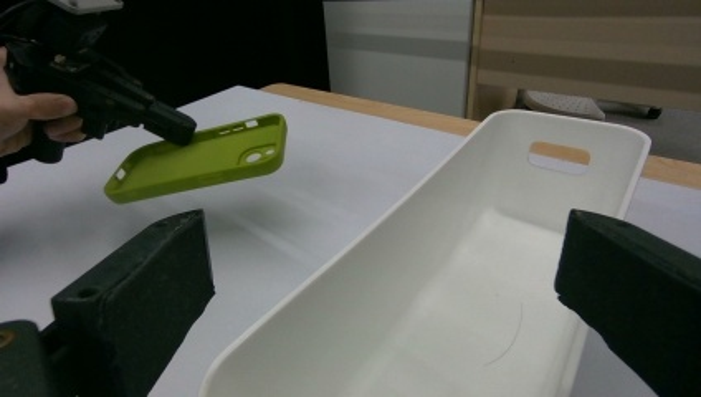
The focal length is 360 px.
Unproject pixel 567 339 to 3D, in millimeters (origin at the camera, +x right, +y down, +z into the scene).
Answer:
(130, 84, 212)

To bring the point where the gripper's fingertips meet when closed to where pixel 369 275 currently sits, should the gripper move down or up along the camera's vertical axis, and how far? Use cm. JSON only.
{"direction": "down", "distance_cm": 3.3}

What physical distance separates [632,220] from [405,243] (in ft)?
0.72

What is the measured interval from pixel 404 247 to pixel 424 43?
4.874 ft

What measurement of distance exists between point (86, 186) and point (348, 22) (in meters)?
1.51

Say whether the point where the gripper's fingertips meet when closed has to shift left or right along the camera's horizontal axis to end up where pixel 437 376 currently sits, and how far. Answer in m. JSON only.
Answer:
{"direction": "right", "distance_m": 0.041}

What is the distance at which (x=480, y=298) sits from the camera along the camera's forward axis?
0.24 meters

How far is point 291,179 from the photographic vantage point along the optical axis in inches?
15.93

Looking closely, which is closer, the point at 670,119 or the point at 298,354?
the point at 298,354

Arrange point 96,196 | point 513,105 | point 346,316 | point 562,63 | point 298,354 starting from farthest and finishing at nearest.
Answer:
point 513,105
point 562,63
point 96,196
point 346,316
point 298,354

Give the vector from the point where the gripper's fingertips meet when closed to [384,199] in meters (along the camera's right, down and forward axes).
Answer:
(0.025, -0.005, 0.244)

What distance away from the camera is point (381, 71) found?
5.597ft

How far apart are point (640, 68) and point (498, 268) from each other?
4.135 ft

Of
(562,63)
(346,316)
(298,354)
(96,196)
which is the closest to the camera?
(298,354)

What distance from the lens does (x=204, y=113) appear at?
2.026ft

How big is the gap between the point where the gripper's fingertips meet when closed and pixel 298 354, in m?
0.08

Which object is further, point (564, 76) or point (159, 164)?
point (564, 76)

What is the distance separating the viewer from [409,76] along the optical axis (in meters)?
1.62

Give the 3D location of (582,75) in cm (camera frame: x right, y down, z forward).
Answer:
(80.5, -42.5, 123.2)

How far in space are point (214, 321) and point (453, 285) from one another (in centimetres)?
17.2

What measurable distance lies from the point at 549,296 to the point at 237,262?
0.780ft

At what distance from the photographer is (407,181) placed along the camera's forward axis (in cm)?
38.0

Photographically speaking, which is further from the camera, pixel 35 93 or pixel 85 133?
pixel 85 133

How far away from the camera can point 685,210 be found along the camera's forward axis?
11.72 inches

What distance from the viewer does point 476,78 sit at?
58.43 inches

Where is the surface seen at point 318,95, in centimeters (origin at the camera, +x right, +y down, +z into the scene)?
(-5.9, -19.4, 67.9)

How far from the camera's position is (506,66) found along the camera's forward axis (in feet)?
4.54
